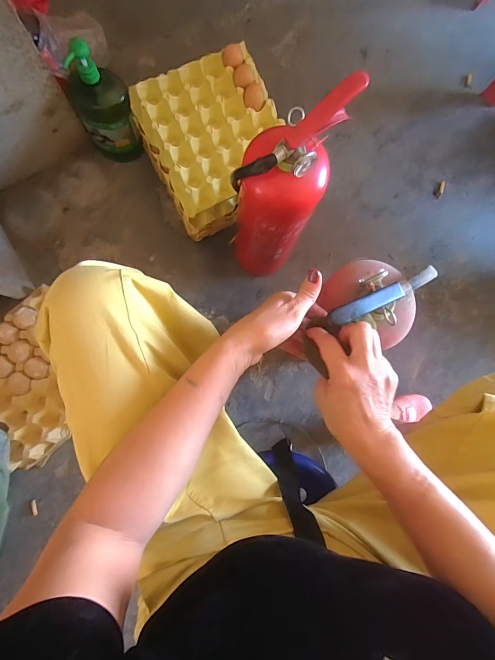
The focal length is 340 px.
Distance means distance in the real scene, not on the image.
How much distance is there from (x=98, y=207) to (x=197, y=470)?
0.70 meters

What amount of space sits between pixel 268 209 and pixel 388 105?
67.5cm

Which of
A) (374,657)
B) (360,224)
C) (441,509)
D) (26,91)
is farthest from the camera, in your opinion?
(360,224)

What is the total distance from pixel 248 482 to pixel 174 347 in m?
0.21

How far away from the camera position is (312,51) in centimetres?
90.2

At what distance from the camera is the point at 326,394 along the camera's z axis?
0.38 m

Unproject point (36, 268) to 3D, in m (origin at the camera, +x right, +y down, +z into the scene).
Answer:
(-0.483, -0.140, 0.773)

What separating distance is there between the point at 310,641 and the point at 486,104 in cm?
127.2

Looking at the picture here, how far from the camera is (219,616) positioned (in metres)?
0.20

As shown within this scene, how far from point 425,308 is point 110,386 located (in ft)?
2.71

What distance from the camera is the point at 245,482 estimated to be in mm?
440

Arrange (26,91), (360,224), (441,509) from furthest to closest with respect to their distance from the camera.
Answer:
(360,224) > (26,91) > (441,509)

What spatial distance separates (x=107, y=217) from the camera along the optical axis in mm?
820

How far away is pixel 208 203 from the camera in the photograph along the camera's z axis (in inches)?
26.90

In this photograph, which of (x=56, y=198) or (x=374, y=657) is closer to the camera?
(x=374, y=657)

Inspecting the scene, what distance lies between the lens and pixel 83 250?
80.4cm

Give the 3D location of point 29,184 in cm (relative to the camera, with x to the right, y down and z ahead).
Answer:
(-52.3, -35.0, 81.4)

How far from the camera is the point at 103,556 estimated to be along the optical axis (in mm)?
268

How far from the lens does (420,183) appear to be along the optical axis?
0.89m

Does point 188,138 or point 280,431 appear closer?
point 188,138

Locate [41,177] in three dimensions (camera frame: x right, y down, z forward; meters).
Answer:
(-0.498, -0.368, 0.818)

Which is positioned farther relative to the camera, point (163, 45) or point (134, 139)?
point (163, 45)

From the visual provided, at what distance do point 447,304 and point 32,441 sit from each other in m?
1.03
